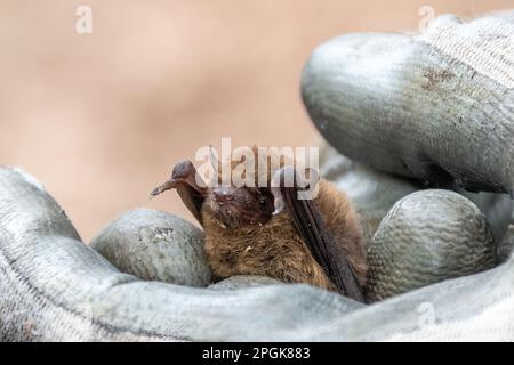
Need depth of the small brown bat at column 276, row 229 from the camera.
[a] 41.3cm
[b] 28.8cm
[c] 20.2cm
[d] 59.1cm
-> b
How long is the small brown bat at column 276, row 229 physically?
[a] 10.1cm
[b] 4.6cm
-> b
